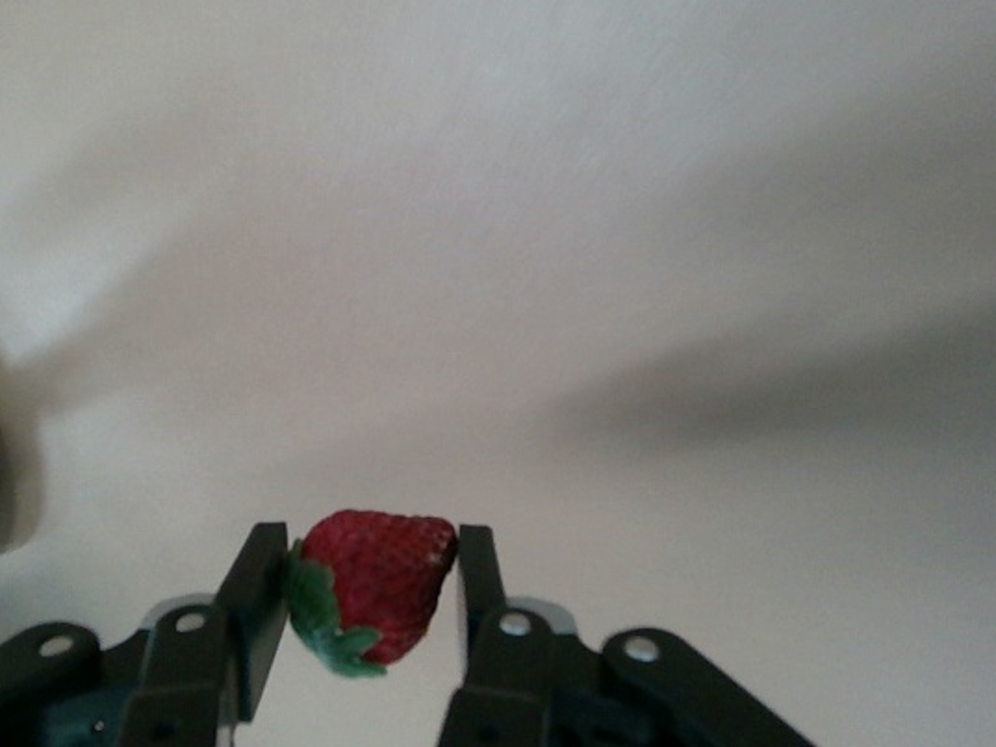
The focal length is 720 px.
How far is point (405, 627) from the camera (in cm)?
13.4
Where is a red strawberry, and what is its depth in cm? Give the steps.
Location: (366, 575)
Endpoints: (286, 585), (437, 601)
Size in pixels = sqrt((437 - 286)^2 + (601 - 585)^2) = 152 px
Physical size ≈ 2.9 cm
Distance = focal length * physical size / size in pixels = 720 * 2.9 / 152 = 13.7 cm
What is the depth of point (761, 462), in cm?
23.6
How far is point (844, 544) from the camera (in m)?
0.23
